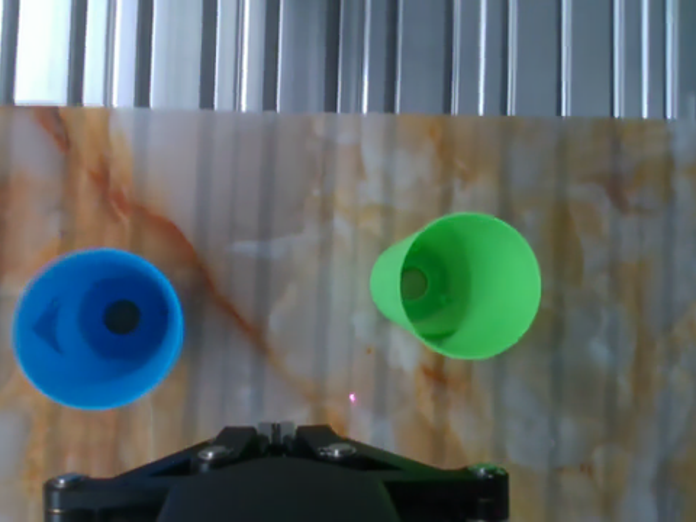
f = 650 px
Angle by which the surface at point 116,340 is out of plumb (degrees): 86°
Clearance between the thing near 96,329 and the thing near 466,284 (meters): 0.11m
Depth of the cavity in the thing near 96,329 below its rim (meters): 0.09m
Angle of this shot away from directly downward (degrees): 13°
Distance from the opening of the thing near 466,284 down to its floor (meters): 0.09m
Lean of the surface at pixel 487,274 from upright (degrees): 5°
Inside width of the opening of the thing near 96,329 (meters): 0.07m
